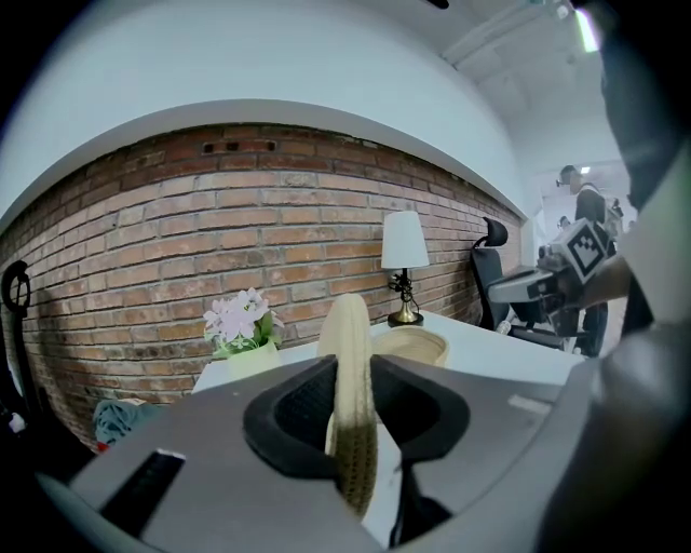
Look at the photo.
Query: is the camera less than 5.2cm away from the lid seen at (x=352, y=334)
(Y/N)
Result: N
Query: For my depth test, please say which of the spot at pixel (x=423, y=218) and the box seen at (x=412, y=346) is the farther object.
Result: spot at pixel (x=423, y=218)
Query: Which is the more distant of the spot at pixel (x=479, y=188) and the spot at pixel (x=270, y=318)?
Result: spot at pixel (x=479, y=188)
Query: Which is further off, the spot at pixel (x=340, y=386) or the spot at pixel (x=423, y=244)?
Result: spot at pixel (x=423, y=244)
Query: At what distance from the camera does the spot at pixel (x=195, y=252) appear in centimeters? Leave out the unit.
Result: 36
